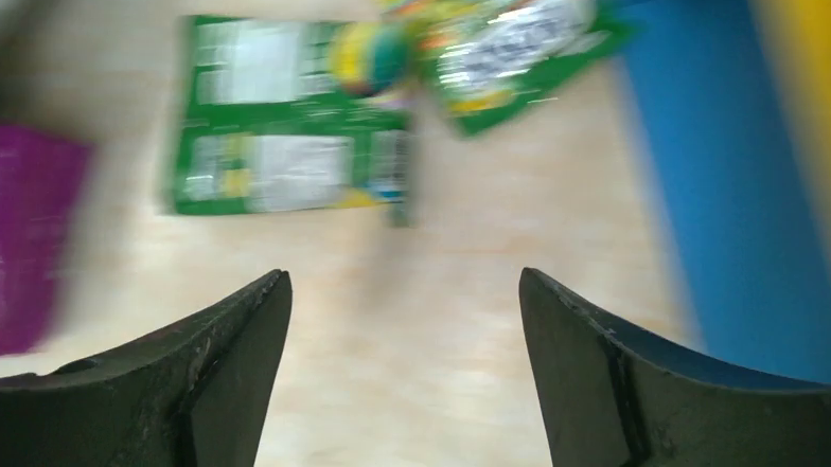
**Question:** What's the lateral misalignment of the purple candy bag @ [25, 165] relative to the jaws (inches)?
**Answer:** 8.3 left

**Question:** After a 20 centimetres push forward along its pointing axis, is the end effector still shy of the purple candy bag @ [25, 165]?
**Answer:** No.

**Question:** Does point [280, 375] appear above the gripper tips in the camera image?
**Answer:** No.

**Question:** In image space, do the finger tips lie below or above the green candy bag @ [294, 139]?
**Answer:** Below.

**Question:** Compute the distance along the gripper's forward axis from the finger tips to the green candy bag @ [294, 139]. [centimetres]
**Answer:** 14.0

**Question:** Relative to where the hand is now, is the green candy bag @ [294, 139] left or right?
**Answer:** left

